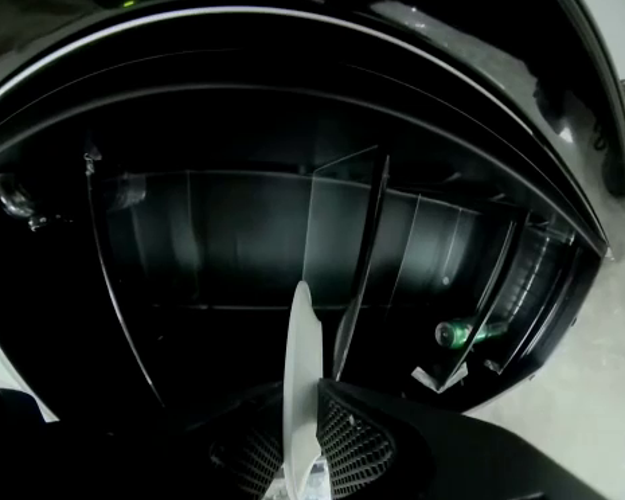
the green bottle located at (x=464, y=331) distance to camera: 32.4cm.
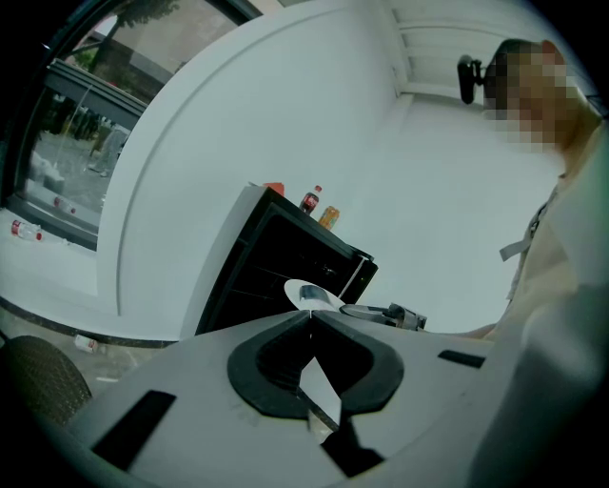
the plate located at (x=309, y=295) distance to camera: 25.7cm.
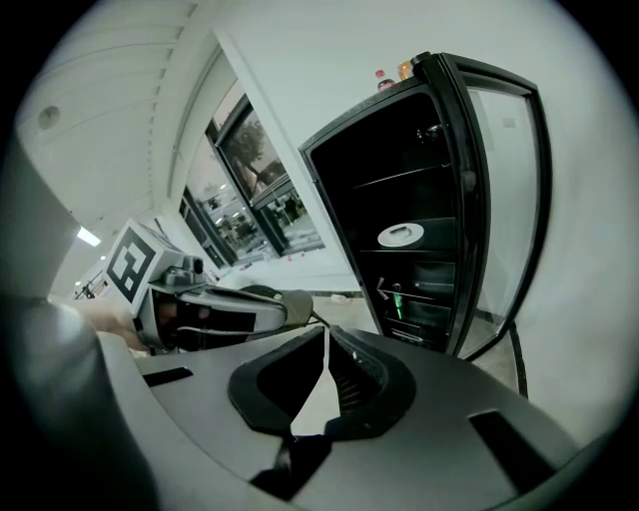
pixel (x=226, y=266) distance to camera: 284.4cm.
